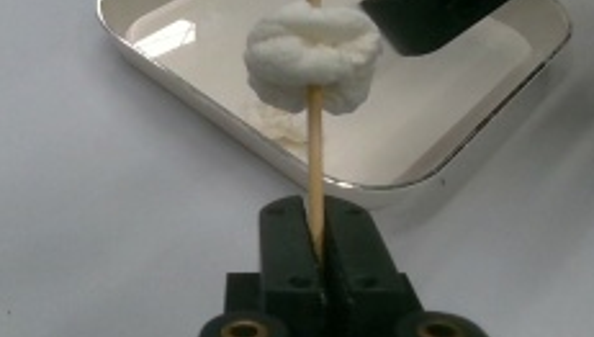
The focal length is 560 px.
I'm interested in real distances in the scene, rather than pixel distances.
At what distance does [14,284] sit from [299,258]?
0.108m

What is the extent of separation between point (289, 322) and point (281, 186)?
11.3 cm

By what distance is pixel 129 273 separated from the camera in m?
0.159

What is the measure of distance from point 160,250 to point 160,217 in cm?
1.3

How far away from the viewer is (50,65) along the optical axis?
21.6 cm

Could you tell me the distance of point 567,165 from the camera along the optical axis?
20.8cm

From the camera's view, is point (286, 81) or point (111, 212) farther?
point (111, 212)

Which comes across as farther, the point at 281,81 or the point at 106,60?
the point at 106,60

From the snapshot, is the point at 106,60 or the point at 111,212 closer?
the point at 111,212

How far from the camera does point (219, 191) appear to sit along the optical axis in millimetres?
183

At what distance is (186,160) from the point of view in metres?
0.190

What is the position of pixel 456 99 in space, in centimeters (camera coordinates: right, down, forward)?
(6.1, -2.6, 22.3)

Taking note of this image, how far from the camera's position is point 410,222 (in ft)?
0.600

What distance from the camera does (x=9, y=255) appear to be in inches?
6.23

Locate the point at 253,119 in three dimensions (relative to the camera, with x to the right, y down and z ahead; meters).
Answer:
(-0.016, -0.017, 0.203)

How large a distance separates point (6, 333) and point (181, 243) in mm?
55

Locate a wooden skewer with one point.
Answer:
(312, 153)

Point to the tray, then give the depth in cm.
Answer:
(150,24), 23.7 cm

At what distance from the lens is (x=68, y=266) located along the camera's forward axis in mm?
158
